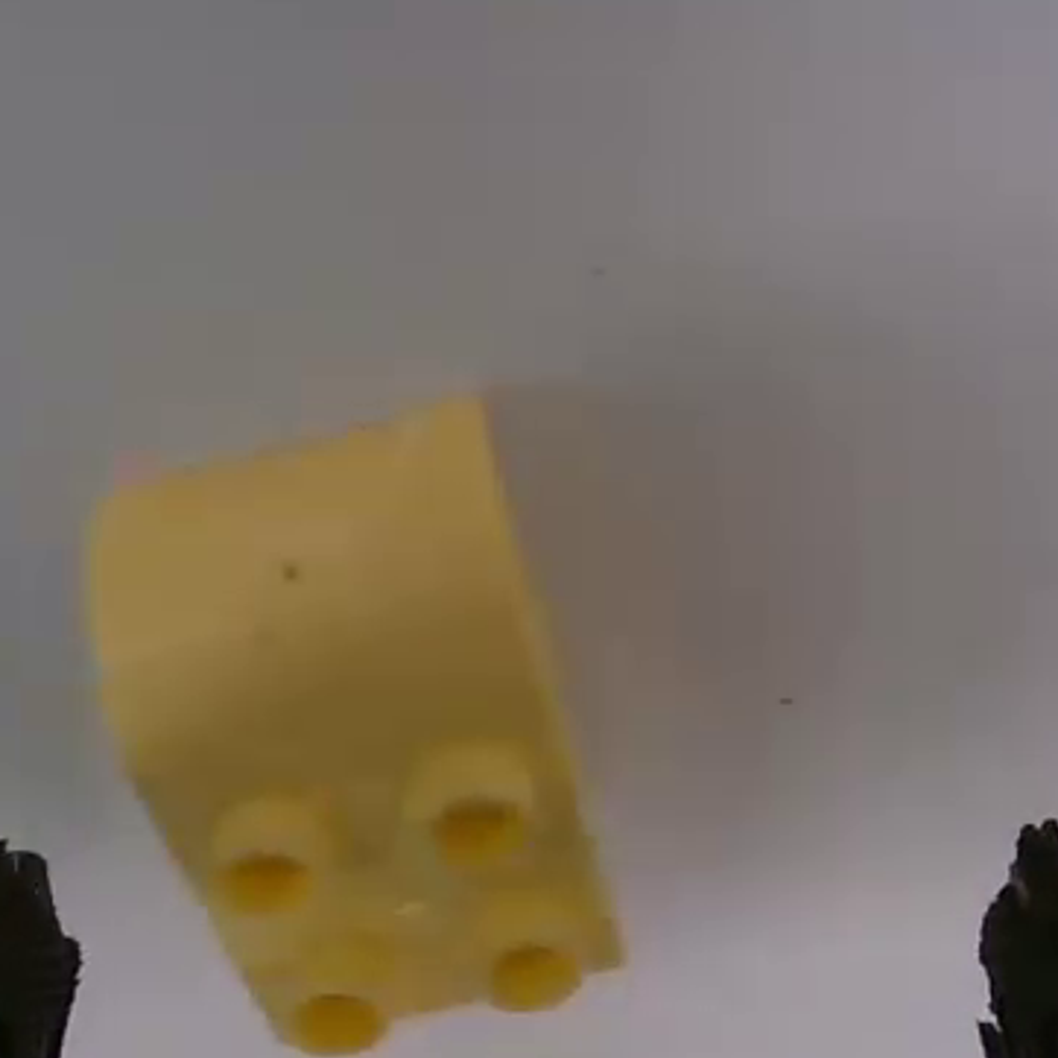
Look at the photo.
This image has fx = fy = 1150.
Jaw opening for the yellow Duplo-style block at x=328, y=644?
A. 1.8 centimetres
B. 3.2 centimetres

B

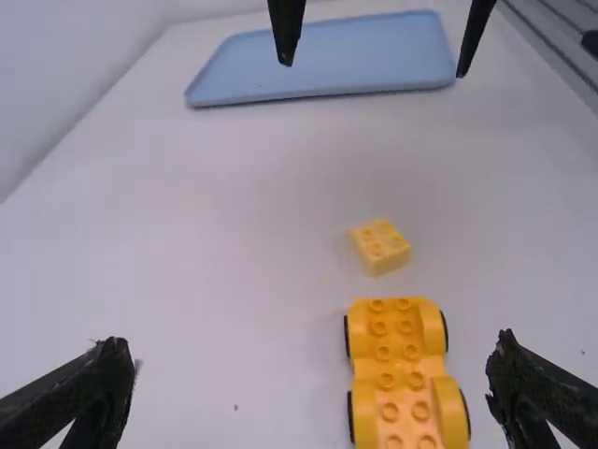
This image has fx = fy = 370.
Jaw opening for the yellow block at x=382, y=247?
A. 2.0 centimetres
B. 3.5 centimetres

B

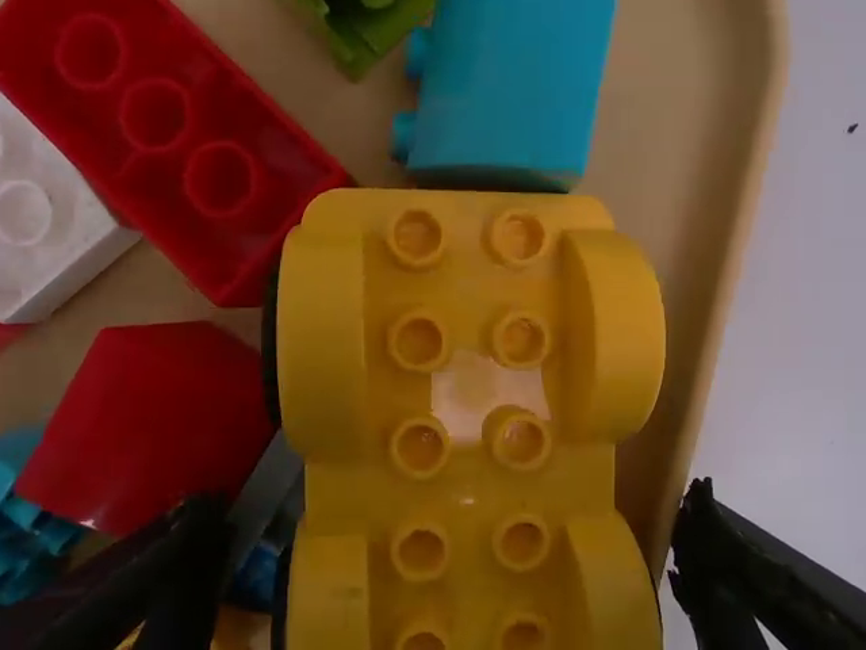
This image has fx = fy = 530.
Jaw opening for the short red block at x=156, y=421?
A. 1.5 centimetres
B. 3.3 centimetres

B

